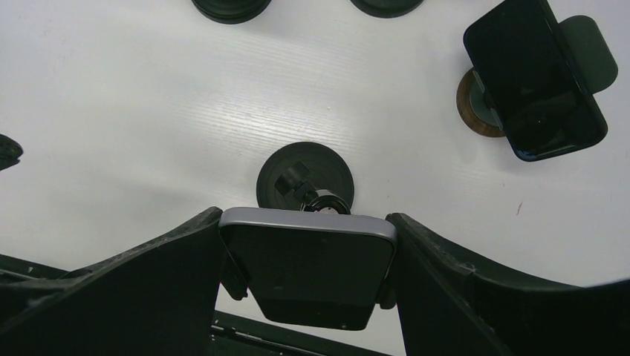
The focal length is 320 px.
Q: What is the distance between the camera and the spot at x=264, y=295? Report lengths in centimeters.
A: The spot at x=264, y=295 sits about 16.2 centimeters away.
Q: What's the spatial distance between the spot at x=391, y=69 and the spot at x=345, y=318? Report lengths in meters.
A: Around 0.311 meters.
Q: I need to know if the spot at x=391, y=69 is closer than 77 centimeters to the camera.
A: yes
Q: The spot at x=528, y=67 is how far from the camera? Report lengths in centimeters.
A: That's 29.1 centimeters.
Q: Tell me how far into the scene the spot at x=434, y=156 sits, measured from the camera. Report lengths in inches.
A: The depth is 15.4 inches.
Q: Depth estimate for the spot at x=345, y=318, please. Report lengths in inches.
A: It's about 6.9 inches away.
